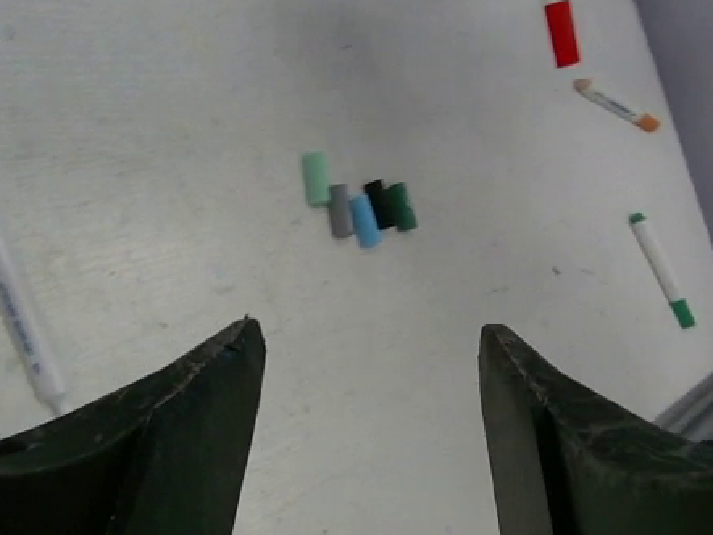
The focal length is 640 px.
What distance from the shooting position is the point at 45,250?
28.9 centimetres

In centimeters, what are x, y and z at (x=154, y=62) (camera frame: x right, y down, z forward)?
(-10.5, -10.7, 33.5)

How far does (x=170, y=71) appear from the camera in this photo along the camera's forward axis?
0.339 m

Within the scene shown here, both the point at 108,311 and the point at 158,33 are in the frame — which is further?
the point at 158,33

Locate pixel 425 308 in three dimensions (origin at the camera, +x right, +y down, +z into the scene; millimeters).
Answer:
(45, 27, 410)

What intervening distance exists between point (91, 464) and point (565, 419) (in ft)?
0.195

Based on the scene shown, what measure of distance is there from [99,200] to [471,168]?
0.261 metres

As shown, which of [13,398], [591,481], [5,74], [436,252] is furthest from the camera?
[436,252]

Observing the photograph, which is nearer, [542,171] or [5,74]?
[5,74]

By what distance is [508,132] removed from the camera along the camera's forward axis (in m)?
0.493

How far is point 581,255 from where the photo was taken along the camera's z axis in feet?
1.697

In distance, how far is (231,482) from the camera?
12.5 cm

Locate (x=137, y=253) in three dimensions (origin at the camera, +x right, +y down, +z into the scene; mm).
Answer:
(-105, -7, 312)

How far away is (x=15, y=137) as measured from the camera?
0.290 metres

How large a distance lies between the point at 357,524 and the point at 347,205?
0.597 feet

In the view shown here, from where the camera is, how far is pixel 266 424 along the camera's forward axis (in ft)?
1.094

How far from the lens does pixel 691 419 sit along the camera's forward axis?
57.1cm

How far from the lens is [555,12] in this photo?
28.1 cm

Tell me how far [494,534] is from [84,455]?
387mm

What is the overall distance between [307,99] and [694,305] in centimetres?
45.1

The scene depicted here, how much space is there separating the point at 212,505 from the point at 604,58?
1.989 ft

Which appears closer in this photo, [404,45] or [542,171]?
[404,45]

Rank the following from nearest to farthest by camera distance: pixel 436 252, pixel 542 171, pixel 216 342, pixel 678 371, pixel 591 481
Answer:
pixel 591 481 → pixel 216 342 → pixel 436 252 → pixel 542 171 → pixel 678 371
